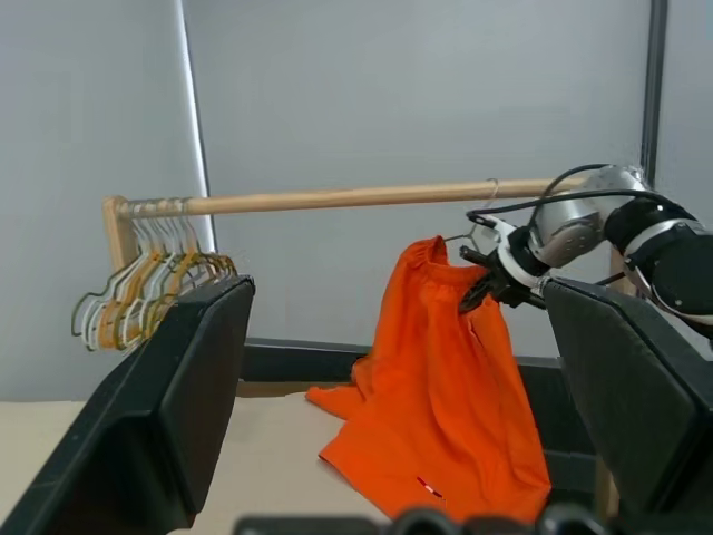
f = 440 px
Question: depth from camera for the wooden rail at pixel (333, 201)
(Unit: cm) Roughly is fine.
Answer: About 66 cm from the camera.

Question: Say which is more distant from the camera: the point at (177, 507) or the point at (486, 422).
Answer: The point at (486, 422) is further away.

Question: How far off is the point at (117, 264) from whoever took this picture, in cm? Roughly is fine.
Answer: Approximately 69 cm.

